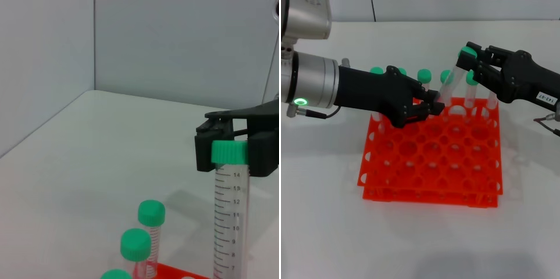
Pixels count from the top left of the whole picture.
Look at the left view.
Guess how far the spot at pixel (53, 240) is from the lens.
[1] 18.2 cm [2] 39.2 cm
2
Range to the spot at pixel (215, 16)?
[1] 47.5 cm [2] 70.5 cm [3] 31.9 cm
2
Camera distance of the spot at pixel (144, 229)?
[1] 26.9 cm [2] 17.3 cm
1
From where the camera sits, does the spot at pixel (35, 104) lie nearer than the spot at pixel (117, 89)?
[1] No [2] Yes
2
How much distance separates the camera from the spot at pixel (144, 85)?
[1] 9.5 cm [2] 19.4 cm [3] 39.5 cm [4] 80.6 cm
4
